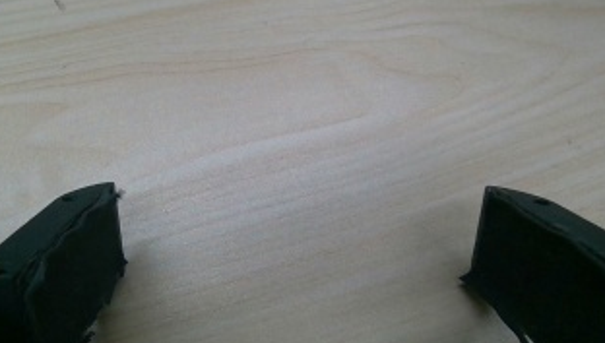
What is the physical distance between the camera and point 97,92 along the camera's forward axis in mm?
124

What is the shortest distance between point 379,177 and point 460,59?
54mm

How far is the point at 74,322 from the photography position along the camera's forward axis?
0.224 ft

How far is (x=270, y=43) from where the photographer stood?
14.0 cm

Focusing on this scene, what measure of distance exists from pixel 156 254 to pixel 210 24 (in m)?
0.081

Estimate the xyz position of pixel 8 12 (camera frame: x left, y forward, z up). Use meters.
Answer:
(0.101, 0.136, 0.055)

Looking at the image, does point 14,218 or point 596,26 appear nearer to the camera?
point 14,218

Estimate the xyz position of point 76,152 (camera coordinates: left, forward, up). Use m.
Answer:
(0.064, 0.114, 0.006)

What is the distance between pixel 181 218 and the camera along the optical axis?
11.0 centimetres

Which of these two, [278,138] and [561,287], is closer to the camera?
[561,287]

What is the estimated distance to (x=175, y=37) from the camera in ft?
0.451

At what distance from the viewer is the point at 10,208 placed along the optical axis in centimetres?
10.4

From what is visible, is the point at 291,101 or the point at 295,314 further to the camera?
the point at 291,101

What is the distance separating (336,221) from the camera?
0.375 ft

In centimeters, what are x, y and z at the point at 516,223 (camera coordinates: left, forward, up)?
(-4.1, 8.5, -1.0)

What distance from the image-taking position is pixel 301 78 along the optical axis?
135 millimetres

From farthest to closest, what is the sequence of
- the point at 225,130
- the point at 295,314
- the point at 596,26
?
the point at 596,26
the point at 225,130
the point at 295,314

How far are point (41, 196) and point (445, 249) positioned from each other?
0.111 meters

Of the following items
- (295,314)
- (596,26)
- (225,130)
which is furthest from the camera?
(596,26)

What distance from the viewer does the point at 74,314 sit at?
68 millimetres

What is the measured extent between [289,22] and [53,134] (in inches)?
3.31

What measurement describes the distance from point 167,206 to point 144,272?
18 millimetres

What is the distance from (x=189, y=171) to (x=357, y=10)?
0.083 meters
